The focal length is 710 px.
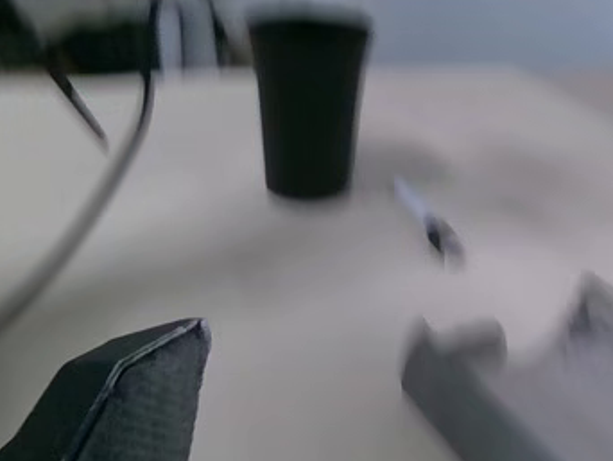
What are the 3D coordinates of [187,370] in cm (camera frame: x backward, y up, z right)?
(-9.6, -1.9, -1.6)

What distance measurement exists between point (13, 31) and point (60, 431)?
10.35 inches

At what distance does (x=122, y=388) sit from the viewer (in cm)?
7.4

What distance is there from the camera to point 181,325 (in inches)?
3.92

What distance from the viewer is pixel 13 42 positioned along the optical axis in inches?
11.74

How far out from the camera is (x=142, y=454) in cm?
7.7

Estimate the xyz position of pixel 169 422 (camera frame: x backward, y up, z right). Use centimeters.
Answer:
(-8.7, -2.4, -1.7)

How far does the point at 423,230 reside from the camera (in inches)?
18.23

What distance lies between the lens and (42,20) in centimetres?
29.6

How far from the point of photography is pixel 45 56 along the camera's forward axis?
315 mm

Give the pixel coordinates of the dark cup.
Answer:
[309, 103]

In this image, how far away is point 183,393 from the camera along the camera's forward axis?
93mm
